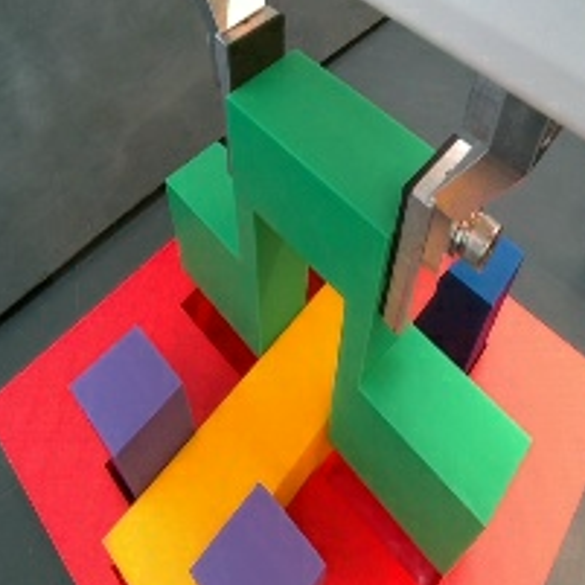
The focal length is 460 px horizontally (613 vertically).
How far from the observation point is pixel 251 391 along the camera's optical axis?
194 mm

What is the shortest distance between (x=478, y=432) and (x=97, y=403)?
13.2 centimetres

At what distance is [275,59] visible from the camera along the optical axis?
6.00 inches

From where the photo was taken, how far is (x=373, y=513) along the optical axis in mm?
237

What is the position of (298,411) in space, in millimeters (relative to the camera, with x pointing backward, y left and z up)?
(-190, -2, -38)

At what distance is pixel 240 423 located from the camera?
187 mm

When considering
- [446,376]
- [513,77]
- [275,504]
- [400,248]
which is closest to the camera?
[513,77]

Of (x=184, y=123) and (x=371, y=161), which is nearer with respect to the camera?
(x=371, y=161)

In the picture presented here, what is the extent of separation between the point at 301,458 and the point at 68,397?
0.401ft

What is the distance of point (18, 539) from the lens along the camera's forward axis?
0.796ft

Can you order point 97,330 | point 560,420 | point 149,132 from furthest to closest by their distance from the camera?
1. point 149,132
2. point 97,330
3. point 560,420

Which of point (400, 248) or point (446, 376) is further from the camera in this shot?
point (446, 376)

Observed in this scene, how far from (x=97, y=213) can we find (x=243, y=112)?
240 millimetres

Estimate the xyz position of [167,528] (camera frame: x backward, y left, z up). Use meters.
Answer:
(-0.166, 0.046, -0.065)

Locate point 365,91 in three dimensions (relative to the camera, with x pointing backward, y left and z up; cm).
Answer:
(-44.4, -7.0, 14.5)

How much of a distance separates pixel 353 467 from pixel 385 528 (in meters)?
0.063

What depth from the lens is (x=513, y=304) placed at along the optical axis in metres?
0.252

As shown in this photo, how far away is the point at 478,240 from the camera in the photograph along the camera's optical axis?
103mm

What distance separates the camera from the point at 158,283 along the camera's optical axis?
10.15 inches

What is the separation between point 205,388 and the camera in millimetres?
226

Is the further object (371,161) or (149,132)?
(149,132)

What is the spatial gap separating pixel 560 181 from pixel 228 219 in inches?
12.50

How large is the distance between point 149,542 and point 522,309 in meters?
0.209
